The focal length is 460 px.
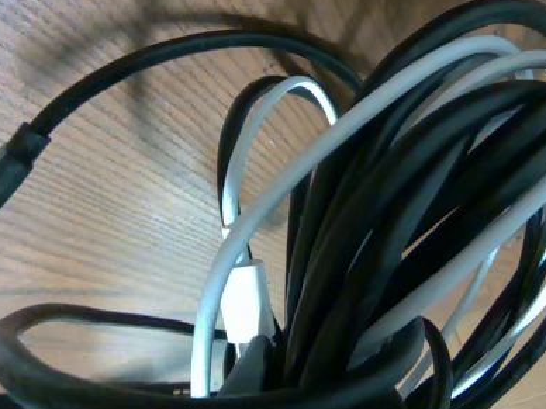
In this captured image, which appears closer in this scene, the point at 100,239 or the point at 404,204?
the point at 404,204

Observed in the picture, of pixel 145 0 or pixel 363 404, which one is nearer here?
pixel 363 404

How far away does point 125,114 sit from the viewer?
137mm

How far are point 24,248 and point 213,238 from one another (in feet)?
0.26

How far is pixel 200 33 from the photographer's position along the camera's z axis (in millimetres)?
113

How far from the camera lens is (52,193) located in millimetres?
162

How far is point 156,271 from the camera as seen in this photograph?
24.9 centimetres

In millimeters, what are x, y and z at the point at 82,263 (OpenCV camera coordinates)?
(-86, 27, 216)

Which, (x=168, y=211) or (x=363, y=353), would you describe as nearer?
(x=363, y=353)

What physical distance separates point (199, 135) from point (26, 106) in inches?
1.98

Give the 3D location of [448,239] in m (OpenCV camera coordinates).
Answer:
(0.031, 0.006, 0.078)

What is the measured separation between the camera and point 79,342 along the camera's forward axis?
322 mm

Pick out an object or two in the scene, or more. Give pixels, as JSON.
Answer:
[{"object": "single white cord", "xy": [279, 187]}]

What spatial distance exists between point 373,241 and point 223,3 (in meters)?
0.07

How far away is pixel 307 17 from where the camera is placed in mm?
120

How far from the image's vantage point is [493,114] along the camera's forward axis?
0.07 metres

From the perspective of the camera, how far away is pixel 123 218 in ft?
0.62
